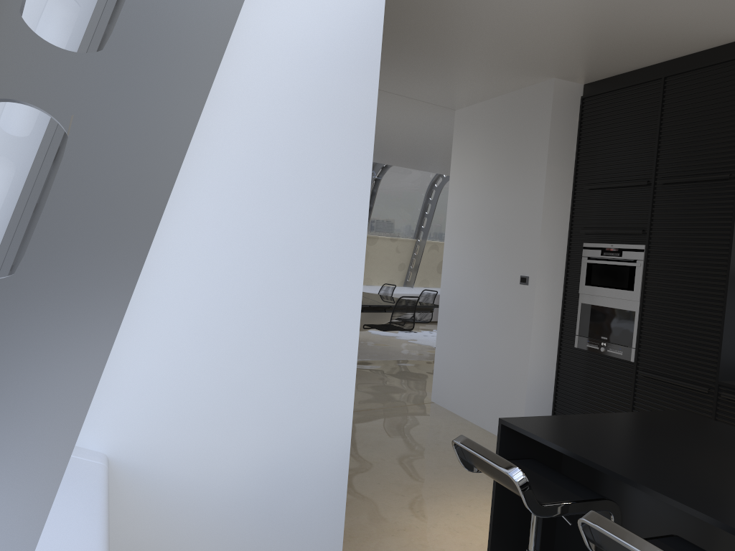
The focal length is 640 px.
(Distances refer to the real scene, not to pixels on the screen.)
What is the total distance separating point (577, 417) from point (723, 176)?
2.12 meters

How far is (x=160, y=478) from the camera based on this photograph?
8.14ft

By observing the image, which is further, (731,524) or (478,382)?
(478,382)

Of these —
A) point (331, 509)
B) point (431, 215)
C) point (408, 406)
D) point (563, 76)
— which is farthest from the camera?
point (431, 215)

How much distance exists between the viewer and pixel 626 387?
14.6ft

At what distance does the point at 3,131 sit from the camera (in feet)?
4.36

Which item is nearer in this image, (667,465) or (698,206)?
(667,465)

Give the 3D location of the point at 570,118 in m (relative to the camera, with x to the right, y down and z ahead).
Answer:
(1.59, -1.23, 4.99)

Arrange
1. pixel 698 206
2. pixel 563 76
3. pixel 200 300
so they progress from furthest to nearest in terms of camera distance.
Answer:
pixel 563 76 > pixel 698 206 > pixel 200 300

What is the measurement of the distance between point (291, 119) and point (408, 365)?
238 inches

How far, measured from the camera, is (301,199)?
2616 millimetres

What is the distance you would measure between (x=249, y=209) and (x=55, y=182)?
176 cm

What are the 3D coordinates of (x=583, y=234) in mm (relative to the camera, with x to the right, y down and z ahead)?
(1669, -318, 4909)

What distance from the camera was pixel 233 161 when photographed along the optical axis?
2502 millimetres

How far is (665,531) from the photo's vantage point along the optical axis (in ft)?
7.10

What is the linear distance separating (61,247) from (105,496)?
151 cm

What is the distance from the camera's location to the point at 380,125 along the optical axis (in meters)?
7.31

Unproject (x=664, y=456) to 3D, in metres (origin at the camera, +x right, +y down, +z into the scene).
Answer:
(1.01, 0.62, 2.17)

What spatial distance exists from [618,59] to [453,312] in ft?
8.83

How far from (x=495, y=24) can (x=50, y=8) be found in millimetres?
3091

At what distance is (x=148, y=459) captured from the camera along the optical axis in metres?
2.46

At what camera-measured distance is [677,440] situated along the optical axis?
2396 mm

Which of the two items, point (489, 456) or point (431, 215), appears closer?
point (489, 456)
